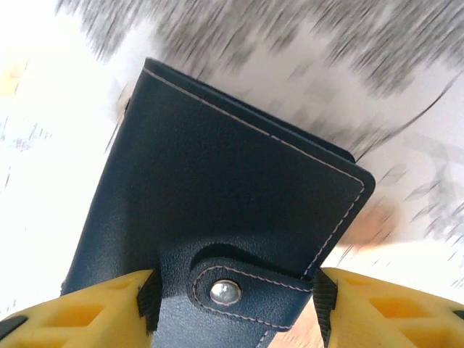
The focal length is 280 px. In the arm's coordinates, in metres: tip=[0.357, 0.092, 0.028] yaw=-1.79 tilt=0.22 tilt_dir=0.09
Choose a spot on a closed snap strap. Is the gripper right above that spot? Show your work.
Closed snap strap: pixel (243, 286)
Spot straight below the gripper: (237, 281)
Gap right in the picture ~ 0.002 m
Gap up in the picture ~ 0.001 m
Picture right, in the arm's axes = (cos(yaw), sin(yaw)) = (cos(-1.79), sin(-1.79)) = (-0.217, -0.976)
Picture up, in the arm's axes = (-sin(yaw), cos(yaw)) = (0.976, -0.217)
Move = gap right * picture right + gap up * picture up = 0.002 * (-0.217, -0.976) + 0.001 * (0.976, -0.217) = (0.001, -0.002) m
Target = tip + move = (0.357, 0.092) + (0.001, -0.002) = (0.358, 0.090) m
Distance to move = sqrt(0.001**2 + (-0.002)**2) = 0.002 m
Lined up (within 0.02 m)? 0.002 < 0.02, so yes
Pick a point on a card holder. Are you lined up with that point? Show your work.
Card holder: pixel (232, 188)
Spot straight below the gripper: (237, 281)
Gap right in the picture ~ -0.001 m
Gap up in the picture ~ 0.033 m
Picture right, in the arm's axes = (cos(yaw), sin(yaw)) = (cos(-1.79), sin(-1.79)) = (-0.217, -0.976)
Picture up, in the arm's axes = (-sin(yaw), cos(yaw)) = (0.976, -0.217)
Move = gap right * picture right + gap up * picture up = -0.001 * (-0.217, -0.976) + 0.033 * (0.976, -0.217) = (0.032, -0.006) m
Target = tip + move = (0.357, 0.092) + (0.032, -0.006) = (0.389, 0.086) m
Distance to move = sqrt(0.032**2 + (-0.006)**2) = 0.033 m
Lined up (within 0.02 m)? 0.033 >= 0.02, so no
